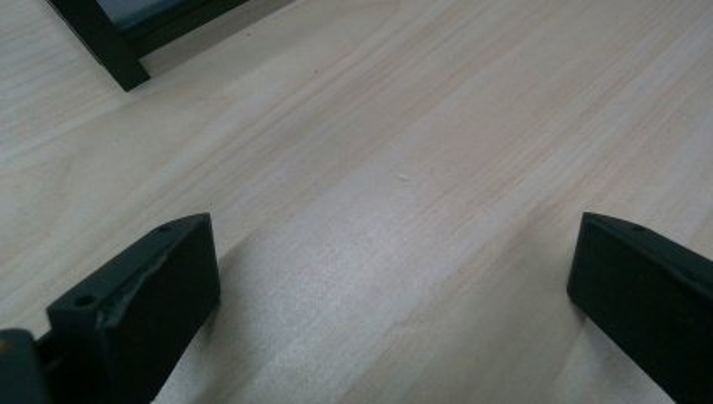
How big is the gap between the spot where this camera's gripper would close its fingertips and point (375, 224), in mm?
27

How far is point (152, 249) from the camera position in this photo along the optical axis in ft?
0.244

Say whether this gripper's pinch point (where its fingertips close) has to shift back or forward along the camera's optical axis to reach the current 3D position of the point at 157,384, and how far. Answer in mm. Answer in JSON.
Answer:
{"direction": "back", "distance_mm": 42}

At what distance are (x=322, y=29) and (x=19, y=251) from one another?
16.6cm

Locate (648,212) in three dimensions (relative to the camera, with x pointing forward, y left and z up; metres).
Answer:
(0.142, -0.114, -0.004)

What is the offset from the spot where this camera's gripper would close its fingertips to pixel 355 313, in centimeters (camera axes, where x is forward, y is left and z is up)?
(1.1, 1.0, -3.1)

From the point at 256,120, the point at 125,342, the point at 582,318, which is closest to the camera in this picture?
the point at 125,342

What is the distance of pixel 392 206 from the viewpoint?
14.5 centimetres

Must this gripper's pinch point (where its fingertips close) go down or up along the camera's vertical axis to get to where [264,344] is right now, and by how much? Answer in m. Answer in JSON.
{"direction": "down", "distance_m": 0.040}

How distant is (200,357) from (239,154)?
8.1cm

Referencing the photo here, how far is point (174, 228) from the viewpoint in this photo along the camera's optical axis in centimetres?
8.5

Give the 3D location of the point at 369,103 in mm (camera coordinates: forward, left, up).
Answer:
(170, -6, 46)

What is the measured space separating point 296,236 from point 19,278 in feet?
0.333

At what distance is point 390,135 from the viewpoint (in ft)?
0.529

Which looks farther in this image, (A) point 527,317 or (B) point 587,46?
(B) point 587,46

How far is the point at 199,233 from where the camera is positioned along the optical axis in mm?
88

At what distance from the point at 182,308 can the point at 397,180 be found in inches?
3.74

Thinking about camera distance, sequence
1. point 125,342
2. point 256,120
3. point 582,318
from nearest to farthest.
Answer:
point 125,342 < point 582,318 < point 256,120

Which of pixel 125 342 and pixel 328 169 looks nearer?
pixel 125 342

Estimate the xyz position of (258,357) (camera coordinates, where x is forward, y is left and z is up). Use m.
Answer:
(0.119, 0.032, -0.051)

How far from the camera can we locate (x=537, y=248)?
13.5 cm

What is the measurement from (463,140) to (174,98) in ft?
0.446

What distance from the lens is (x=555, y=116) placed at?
6.50 inches

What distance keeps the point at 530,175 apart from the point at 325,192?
8.5 centimetres

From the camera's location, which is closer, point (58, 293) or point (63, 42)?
point (58, 293)

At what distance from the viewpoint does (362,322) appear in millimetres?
124

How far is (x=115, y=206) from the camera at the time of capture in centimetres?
14.6
